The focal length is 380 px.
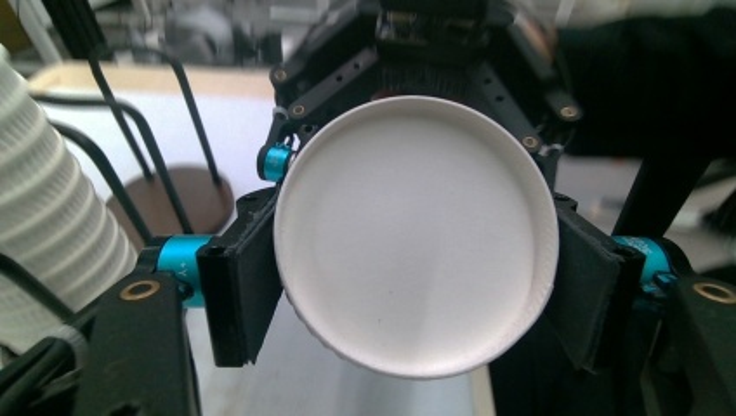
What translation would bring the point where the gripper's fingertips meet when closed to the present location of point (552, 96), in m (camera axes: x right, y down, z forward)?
(0.063, -0.050, 0.036)

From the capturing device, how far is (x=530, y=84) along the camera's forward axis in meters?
0.155

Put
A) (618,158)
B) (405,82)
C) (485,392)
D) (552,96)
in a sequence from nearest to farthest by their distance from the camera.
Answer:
(552,96) → (405,82) → (485,392) → (618,158)

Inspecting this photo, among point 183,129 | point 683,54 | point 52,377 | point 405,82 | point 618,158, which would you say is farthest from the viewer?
point 183,129

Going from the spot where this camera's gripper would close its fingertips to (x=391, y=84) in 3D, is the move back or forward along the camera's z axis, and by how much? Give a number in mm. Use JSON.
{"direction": "forward", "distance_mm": 62}

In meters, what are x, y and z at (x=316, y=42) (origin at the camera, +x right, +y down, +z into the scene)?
(-0.022, -0.072, 0.165)

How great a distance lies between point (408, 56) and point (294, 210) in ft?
0.369

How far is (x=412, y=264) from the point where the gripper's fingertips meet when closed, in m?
0.031

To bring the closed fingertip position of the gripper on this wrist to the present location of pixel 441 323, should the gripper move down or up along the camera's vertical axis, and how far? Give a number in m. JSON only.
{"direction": "down", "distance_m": 0.018}

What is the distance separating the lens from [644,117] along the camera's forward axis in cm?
28.6

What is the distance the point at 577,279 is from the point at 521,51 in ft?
0.364

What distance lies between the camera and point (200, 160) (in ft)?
1.279

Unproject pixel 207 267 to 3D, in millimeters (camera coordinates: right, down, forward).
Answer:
(-31, 12, 73)

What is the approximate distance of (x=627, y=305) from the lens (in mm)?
72

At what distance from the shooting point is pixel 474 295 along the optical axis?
80 millimetres

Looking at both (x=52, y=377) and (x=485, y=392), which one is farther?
(x=485, y=392)

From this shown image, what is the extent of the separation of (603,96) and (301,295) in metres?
0.291

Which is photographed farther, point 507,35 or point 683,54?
point 683,54

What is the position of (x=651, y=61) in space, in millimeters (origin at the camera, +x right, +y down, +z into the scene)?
(201, -102, 263)

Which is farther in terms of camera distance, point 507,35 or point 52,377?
point 507,35

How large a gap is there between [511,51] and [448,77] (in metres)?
0.027

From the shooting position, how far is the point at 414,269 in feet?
0.268

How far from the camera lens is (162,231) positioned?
297 mm

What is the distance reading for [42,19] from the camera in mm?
1663

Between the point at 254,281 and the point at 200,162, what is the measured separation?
0.347 m

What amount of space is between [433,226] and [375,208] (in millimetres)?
13

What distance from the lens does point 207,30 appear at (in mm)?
1680
